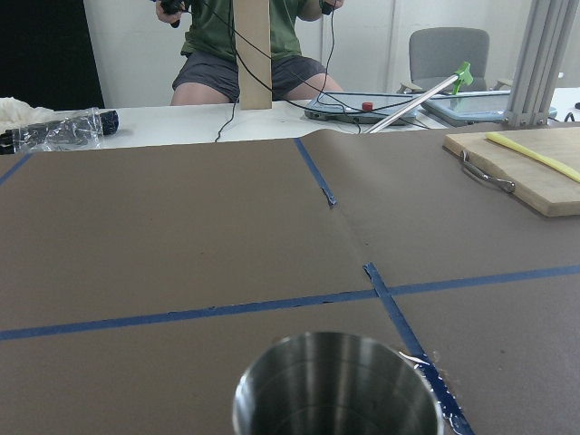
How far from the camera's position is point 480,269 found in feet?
1.190

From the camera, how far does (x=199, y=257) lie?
0.383 metres

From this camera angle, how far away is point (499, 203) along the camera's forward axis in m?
0.471

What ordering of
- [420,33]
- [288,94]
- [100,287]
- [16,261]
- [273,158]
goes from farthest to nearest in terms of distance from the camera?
[420,33] > [288,94] > [273,158] > [16,261] > [100,287]

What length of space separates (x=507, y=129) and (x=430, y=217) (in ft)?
1.162

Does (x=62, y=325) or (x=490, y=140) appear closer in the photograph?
(x=62, y=325)

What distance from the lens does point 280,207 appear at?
0.467 metres

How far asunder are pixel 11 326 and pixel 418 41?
2.336 metres

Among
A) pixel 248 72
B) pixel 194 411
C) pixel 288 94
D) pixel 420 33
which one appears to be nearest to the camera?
pixel 194 411

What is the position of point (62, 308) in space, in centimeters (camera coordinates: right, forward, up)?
(-17.5, 32.4, -6.8)

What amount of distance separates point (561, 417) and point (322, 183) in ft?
1.133

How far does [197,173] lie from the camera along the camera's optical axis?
55.6 centimetres

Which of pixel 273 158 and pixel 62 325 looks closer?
pixel 62 325

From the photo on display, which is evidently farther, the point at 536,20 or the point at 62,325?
the point at 536,20

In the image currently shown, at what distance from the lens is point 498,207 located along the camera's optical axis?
0.464 meters

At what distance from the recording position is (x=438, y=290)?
0.338m

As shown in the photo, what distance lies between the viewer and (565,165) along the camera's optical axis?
0.522m

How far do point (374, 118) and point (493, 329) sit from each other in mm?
852

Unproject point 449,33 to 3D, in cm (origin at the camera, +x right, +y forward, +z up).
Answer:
(84.4, 222.7, 98.4)

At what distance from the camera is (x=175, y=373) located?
0.267m

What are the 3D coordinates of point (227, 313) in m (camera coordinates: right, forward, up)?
(-0.047, 0.317, -0.070)

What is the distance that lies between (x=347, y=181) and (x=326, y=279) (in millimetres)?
205

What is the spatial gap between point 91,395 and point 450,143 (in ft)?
1.818
